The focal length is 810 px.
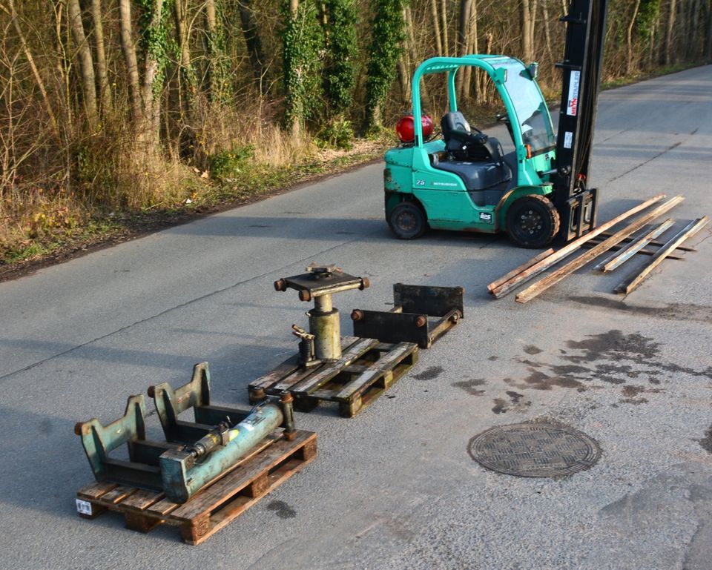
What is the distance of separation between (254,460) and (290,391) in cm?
110

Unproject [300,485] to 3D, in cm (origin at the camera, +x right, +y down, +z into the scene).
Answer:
(-36, 129, 522)

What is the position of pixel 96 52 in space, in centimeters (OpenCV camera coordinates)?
(-471, -423, 1476)

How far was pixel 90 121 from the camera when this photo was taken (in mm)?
13906

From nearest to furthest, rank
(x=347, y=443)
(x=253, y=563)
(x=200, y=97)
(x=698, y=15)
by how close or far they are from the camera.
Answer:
1. (x=253, y=563)
2. (x=347, y=443)
3. (x=200, y=97)
4. (x=698, y=15)

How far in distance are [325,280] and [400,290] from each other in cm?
175

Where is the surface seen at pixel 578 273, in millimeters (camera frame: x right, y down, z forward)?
(2576, -129, 9430)

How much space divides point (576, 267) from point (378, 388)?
3.93 m

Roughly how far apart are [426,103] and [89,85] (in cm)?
1180

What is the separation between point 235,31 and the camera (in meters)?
20.0

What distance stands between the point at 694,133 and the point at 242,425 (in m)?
17.1

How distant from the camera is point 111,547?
4656mm

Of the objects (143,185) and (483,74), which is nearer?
(143,185)

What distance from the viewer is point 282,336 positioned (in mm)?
7898

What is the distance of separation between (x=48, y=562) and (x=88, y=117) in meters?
10.8

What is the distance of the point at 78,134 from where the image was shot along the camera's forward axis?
13758 mm

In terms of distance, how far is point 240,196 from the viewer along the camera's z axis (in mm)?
15023

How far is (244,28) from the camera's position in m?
20.5

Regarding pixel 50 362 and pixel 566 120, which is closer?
pixel 50 362

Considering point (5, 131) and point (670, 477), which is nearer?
point (670, 477)

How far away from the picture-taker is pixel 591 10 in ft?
31.8

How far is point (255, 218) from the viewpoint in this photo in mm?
13273

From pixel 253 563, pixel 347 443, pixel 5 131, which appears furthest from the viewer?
pixel 5 131
